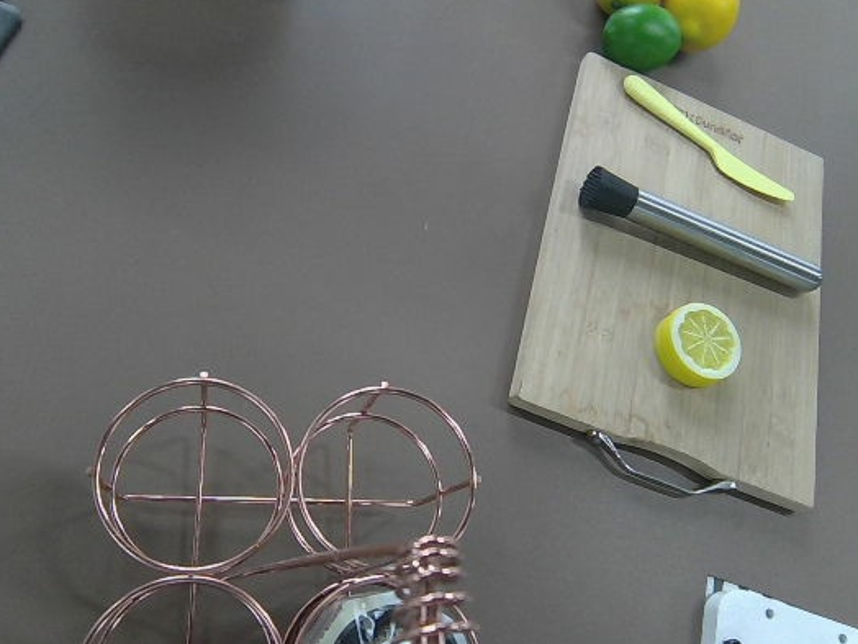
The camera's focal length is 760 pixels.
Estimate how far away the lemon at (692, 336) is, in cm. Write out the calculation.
Physical span ≈ 5.9 cm
Edges: (674, 310), (721, 379)
Span in the image = √((721 - 674)² + (379 - 310)²) = 83 px
Distance = focal length · physical span / span in the image = 760 · 5.9 / 83 = 54.0 cm
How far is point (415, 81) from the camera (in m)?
0.608
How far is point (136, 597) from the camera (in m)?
0.425
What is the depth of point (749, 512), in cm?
55.1
